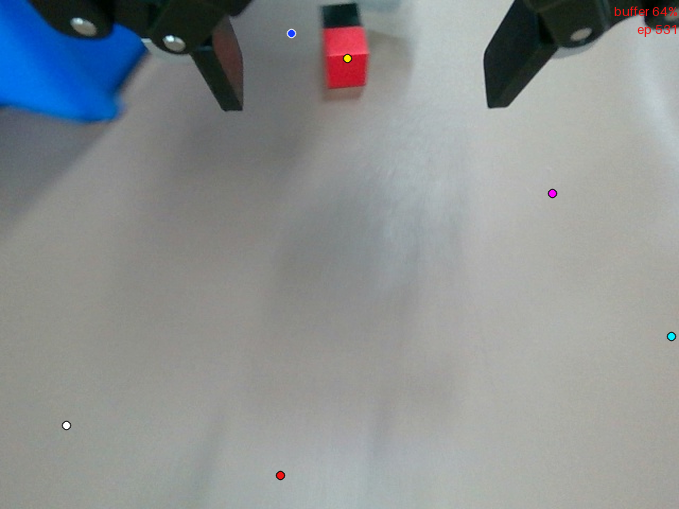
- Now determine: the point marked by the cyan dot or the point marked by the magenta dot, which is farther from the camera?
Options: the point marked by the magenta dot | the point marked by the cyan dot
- the point marked by the magenta dot
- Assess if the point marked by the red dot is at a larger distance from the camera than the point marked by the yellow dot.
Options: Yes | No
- No
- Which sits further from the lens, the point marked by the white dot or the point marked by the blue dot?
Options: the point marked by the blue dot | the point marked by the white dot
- the point marked by the blue dot
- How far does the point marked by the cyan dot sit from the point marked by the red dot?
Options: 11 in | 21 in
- 11 in
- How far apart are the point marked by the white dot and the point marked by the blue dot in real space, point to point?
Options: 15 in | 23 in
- 15 in
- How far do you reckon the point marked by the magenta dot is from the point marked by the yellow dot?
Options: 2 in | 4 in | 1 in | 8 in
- 8 in
